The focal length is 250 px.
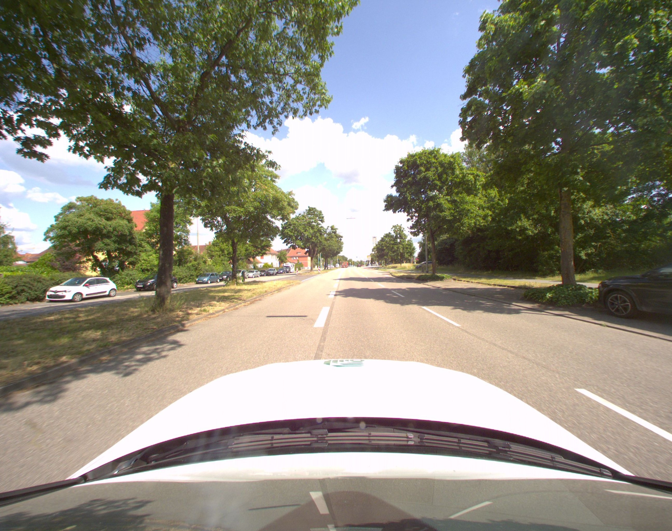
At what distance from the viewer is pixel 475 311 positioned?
8395 mm

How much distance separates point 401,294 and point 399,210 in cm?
1351

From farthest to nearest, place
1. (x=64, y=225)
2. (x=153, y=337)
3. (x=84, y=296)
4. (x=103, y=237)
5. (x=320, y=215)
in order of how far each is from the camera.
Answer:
(x=320, y=215)
(x=103, y=237)
(x=64, y=225)
(x=84, y=296)
(x=153, y=337)

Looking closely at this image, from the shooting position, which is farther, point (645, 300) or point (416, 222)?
point (416, 222)

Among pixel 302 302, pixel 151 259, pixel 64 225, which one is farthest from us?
pixel 151 259

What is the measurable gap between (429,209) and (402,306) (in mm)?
13361

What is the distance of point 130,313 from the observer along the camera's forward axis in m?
8.25

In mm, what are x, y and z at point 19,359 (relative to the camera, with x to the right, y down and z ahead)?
(-5427, 1588, 4254)

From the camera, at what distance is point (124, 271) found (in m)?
24.2

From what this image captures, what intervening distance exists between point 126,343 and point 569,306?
12.1m

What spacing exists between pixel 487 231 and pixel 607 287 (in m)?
20.5

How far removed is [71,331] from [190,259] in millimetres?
31433

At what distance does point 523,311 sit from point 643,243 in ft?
76.9

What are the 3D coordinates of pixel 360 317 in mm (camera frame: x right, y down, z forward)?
(590, 1607, 7606)

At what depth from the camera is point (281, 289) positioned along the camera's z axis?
1654cm

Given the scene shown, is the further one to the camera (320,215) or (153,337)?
(320,215)

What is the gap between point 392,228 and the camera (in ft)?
246

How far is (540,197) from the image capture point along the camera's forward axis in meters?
10.1

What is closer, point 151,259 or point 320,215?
point 151,259

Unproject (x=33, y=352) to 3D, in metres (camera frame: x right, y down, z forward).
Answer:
(-5.37, 1.53, 4.40)

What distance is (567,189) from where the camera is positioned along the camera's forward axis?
8.56m

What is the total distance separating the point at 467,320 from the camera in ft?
22.9

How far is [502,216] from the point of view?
70.1 feet
